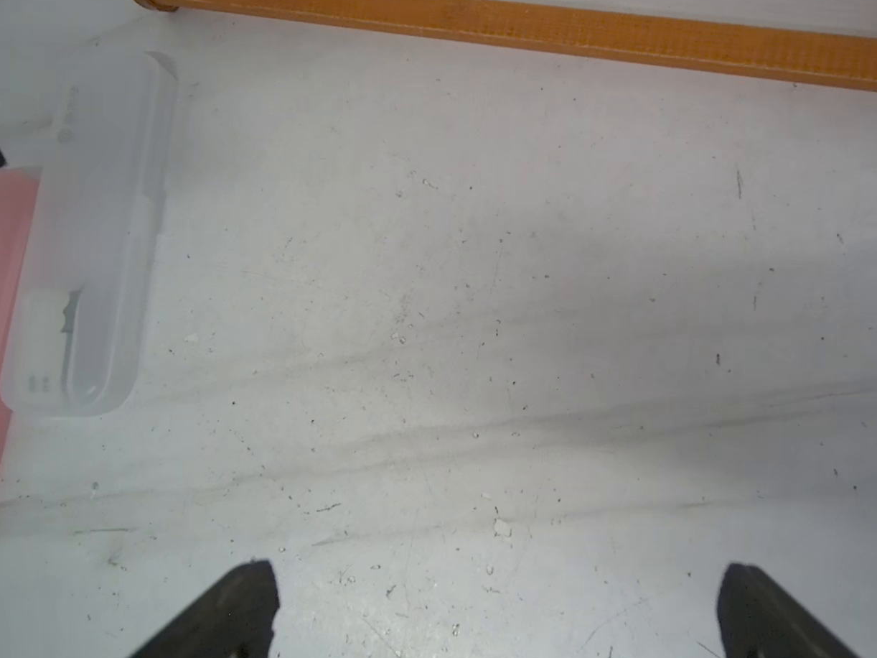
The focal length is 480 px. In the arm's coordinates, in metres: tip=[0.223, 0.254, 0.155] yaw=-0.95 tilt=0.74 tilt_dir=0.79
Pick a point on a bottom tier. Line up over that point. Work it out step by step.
Bottom tier: pixel (570, 26)
Spot straight below the gripper: (548, 514)
Offset right in the picture ≈ 0.017 m
Offset up in the picture ≈ 0.234 m
Picture right, in the arm's axes = (cos(yaw), sin(yaw)) = (cos(-0.95), sin(-0.95)) = (0.582, -0.813)
Picture up, in the arm's axes = (-sin(yaw), cos(yaw)) = (0.813, 0.582)
Move = offset right · picture right + offset up · picture up = 0.017 · (0.582, -0.813) + 0.234 · (0.813, 0.582) = (0.200, 0.122) m
New position = tip + move = (0.223, 0.254) + (0.200, 0.122) = (0.423, 0.376) m
Distance to move = √(0.200² + 0.122²) = 0.234 m
Lined up before moving (within 0.02 m)? 0.234 ≥ 0.02, so no
